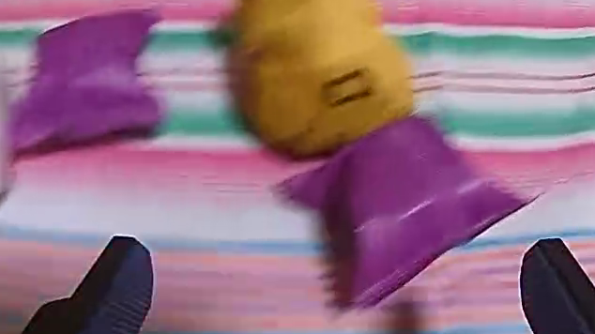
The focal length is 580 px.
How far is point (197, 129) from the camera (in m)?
0.20
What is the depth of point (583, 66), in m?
0.24
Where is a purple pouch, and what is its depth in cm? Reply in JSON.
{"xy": [402, 205], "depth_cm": 15.1}
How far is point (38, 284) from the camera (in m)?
0.15
